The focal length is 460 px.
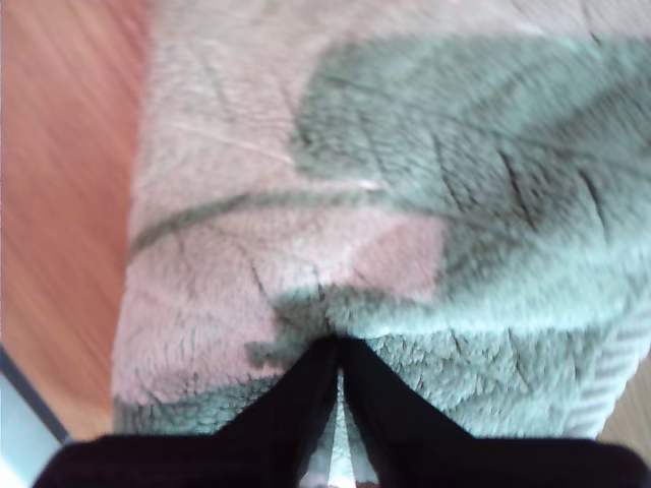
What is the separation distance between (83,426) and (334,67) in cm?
13.4

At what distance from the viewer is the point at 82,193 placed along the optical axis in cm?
12.1

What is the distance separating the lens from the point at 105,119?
0.114 m

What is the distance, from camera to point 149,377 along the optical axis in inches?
5.09

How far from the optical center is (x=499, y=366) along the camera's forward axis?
4.91 inches

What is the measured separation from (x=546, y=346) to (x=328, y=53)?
0.093 metres

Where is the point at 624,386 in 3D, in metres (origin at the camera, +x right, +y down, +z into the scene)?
(0.082, 0.039, 0.130)

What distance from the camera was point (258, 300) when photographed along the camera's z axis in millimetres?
122

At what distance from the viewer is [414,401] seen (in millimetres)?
90

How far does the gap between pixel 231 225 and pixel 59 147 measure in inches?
1.86

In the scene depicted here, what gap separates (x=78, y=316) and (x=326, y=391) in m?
0.081

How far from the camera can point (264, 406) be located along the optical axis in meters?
0.088

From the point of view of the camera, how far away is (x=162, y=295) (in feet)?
0.408

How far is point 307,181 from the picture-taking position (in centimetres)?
11.3

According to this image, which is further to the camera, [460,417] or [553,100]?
[460,417]

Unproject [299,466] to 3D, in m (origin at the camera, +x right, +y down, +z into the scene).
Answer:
(-0.005, 0.035, 0.074)

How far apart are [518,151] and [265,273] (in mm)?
69

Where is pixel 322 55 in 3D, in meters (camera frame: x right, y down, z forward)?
(-0.002, -0.043, 0.104)

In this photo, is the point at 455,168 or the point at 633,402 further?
the point at 633,402

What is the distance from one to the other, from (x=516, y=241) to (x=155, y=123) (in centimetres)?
9.3
